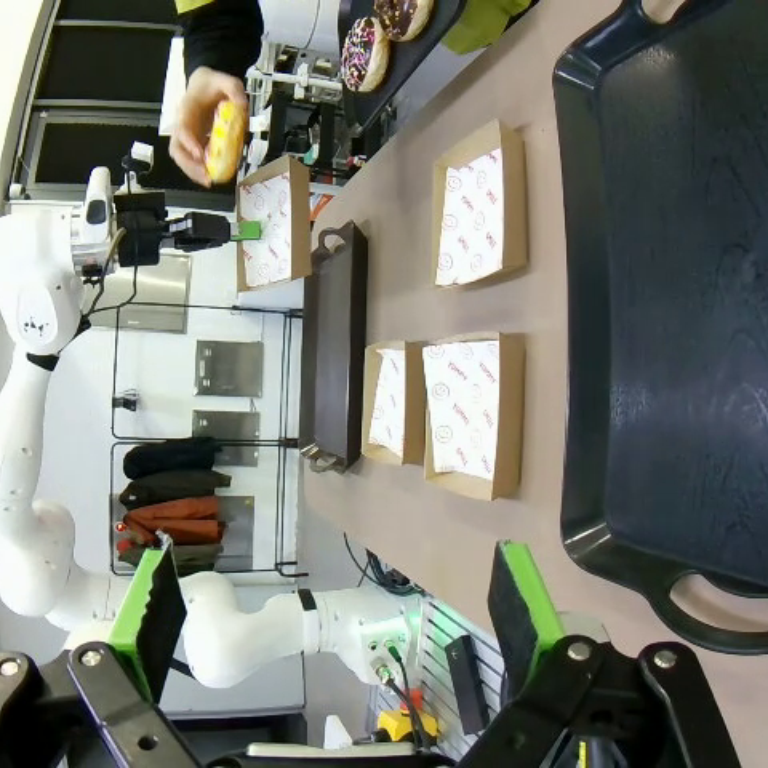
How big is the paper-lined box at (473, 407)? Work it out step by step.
Physical size ≈ 15.0 cm
Edge pixels: (473, 335), (473, 496)
Size in pixels = 496 − 335 = 161 px
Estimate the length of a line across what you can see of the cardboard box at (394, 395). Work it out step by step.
Physical size ≈ 15.3 cm
Edge pixels: (394, 341), (394, 464)
Size in pixels = 464 − 341 = 123 px
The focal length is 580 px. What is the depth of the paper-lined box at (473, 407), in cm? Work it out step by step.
Distance = focal length × physical size ÷ size in pixels = 580 × 15.0 ÷ 161 = 54.0 cm
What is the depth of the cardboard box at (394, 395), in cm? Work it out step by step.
Distance = focal length × physical size ÷ size in pixels = 580 × 15.3 ÷ 123 = 72.1 cm
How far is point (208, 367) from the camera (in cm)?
419.6
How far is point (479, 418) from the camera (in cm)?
50.7
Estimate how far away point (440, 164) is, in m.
0.587
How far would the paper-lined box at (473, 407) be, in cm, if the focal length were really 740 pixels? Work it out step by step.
Distance = focal length × physical size ÷ size in pixels = 740 × 15.0 ÷ 161 = 68.9 cm
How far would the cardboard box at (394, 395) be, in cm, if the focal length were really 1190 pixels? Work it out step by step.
Distance = focal length × physical size ÷ size in pixels = 1190 × 15.3 ÷ 123 = 148.0 cm
